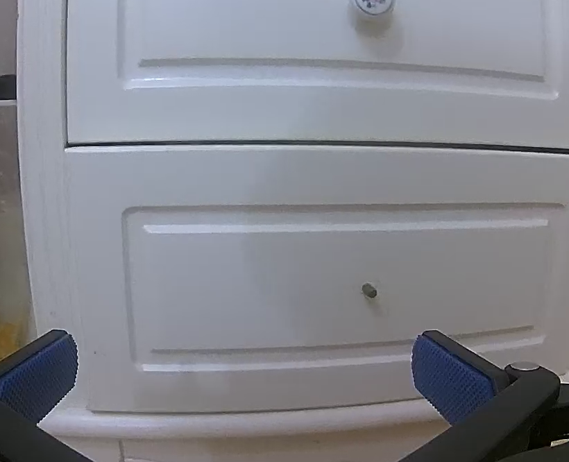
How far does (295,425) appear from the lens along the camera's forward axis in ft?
1.17

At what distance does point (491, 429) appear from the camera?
7.6 centimetres

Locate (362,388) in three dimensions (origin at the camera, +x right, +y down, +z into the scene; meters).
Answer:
(0.058, 0.114, 0.363)

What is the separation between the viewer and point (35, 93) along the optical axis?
29.6 centimetres

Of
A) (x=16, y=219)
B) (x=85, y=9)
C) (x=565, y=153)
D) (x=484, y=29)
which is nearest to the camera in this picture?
(x=85, y=9)

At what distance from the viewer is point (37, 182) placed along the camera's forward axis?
30.9cm

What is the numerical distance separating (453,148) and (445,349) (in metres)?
0.24

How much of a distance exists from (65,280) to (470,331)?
292 millimetres

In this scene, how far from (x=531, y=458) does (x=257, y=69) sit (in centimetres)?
29.3

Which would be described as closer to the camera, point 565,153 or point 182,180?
point 182,180

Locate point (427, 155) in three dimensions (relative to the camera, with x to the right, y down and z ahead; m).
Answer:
(0.096, -0.050, 0.334)

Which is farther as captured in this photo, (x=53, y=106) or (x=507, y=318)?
(x=507, y=318)

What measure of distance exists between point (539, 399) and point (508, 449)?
0.048ft

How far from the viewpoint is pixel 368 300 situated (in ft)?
1.15

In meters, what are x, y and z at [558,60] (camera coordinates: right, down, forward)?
(0.213, -0.127, 0.344)

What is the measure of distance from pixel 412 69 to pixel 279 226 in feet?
0.46

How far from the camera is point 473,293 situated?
0.36 m

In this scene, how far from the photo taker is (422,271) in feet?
1.15

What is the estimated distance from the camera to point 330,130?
1.090ft

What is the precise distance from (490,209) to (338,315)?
131 millimetres

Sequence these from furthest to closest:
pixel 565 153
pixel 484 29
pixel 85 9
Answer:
1. pixel 565 153
2. pixel 484 29
3. pixel 85 9

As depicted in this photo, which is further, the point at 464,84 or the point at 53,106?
the point at 464,84

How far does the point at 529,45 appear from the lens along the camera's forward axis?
338 mm
